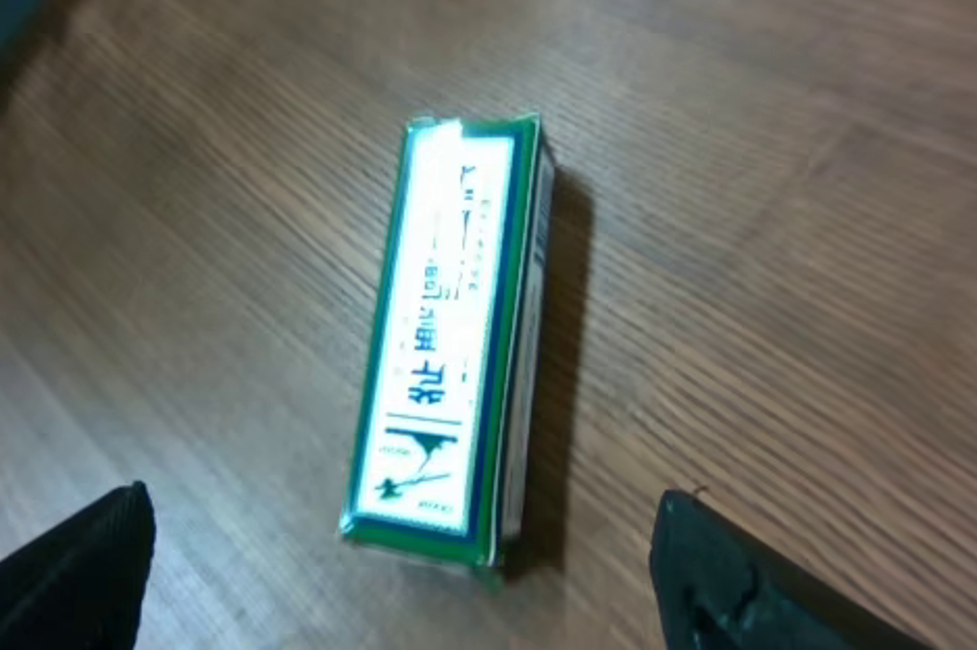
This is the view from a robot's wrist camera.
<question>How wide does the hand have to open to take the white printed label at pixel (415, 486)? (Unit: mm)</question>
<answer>22 mm.</answer>
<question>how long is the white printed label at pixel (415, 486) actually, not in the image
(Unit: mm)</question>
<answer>82 mm.</answer>
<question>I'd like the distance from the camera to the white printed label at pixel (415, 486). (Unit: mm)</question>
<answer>133 mm.</answer>
